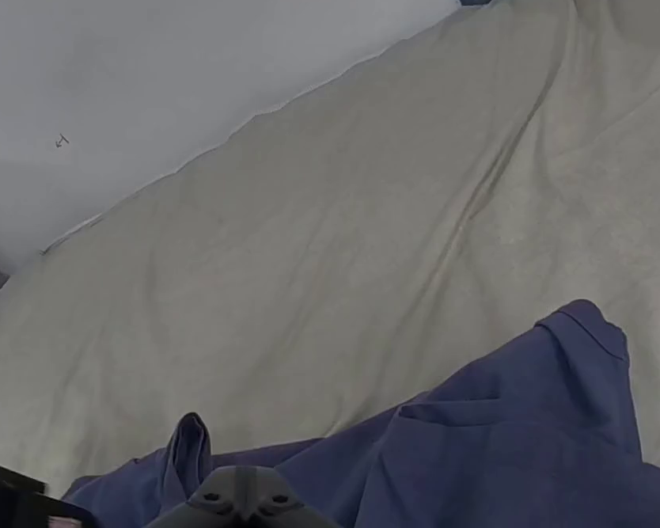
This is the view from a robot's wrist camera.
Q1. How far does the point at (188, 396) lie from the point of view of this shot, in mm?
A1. approximately 385 millimeters

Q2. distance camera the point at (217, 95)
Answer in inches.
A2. approximately 45.5 inches

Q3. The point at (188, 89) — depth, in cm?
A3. approximately 113.8 centimeters

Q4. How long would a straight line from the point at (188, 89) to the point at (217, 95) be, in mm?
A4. approximately 82 millimeters

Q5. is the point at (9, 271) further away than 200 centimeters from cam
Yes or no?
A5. no

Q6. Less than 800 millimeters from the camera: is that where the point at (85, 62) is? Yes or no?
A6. no

